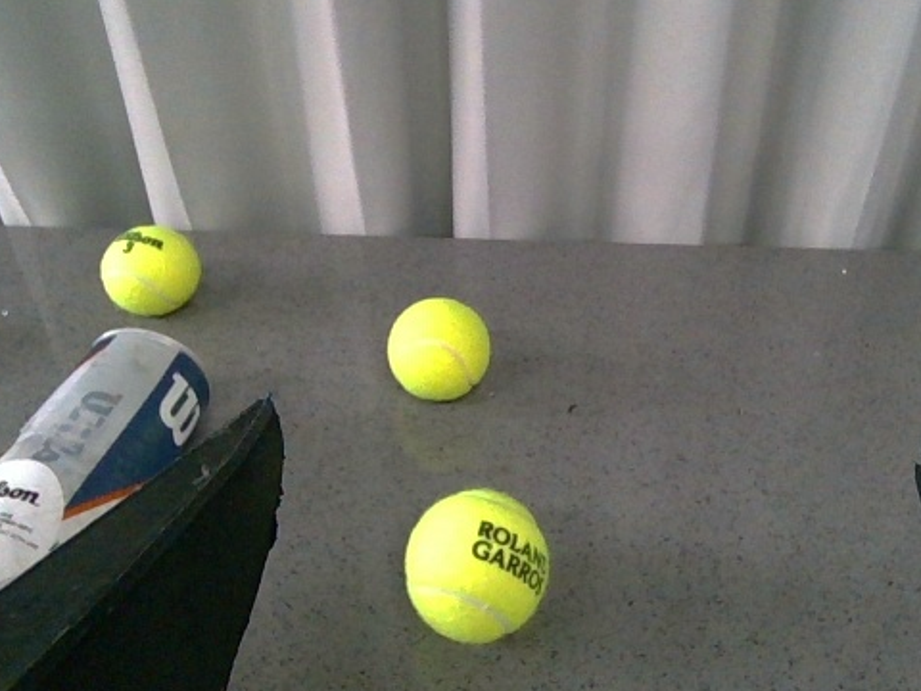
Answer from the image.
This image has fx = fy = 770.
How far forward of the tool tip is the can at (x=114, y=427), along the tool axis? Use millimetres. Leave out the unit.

222

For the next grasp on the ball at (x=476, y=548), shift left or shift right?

left

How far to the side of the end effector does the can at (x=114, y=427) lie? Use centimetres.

22.5 to the left

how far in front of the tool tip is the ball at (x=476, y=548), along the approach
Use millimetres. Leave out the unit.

151

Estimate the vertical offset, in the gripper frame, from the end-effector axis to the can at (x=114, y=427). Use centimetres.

20.8 down

